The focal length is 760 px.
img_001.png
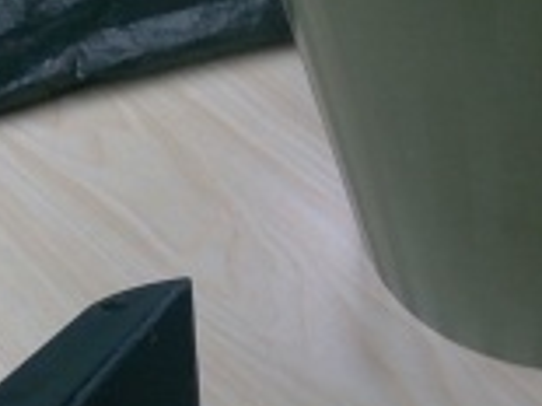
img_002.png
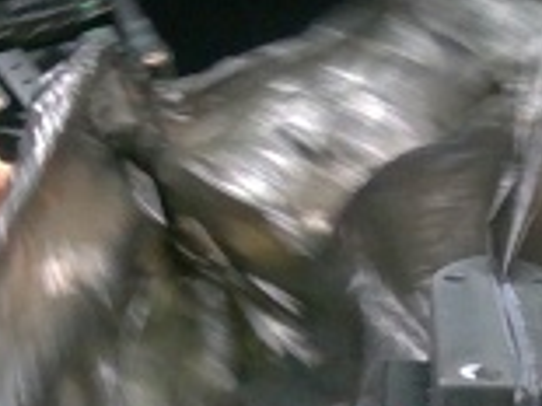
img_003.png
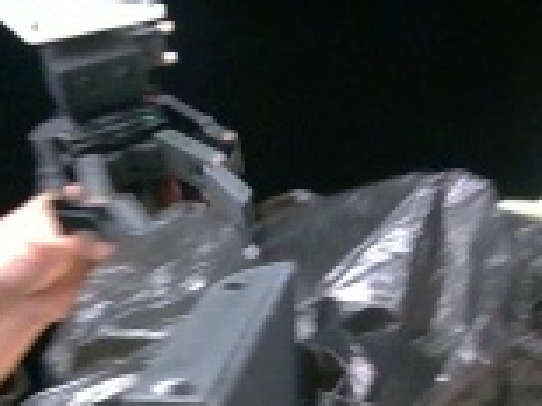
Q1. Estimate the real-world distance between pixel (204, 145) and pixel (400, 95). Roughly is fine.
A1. 92 centimeters.

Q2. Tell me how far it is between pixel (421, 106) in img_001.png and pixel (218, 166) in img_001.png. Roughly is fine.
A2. 18 centimeters.

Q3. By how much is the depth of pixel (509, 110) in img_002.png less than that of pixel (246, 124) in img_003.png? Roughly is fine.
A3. 106 centimeters.

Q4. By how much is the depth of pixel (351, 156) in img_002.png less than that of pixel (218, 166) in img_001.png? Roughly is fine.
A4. 17 centimeters.

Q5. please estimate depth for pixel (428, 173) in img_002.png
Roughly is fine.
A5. 16 centimeters.

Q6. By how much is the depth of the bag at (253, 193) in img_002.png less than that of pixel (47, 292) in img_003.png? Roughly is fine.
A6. 28 centimeters.

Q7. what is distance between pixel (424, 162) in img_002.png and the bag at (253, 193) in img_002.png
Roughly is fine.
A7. 4 centimeters.

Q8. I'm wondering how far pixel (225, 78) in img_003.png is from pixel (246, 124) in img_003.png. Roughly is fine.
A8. 8 centimeters.

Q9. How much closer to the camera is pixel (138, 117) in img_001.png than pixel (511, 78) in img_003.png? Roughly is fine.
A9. 93 centimeters.

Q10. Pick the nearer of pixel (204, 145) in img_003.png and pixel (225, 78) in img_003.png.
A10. Pixel (204, 145) in img_003.png.

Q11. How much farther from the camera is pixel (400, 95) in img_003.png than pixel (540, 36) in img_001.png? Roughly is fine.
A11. 112 centimeters.

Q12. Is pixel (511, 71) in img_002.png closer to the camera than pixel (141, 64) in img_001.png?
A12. Yes.

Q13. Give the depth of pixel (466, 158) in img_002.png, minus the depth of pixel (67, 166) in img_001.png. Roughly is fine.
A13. -20 centimeters.

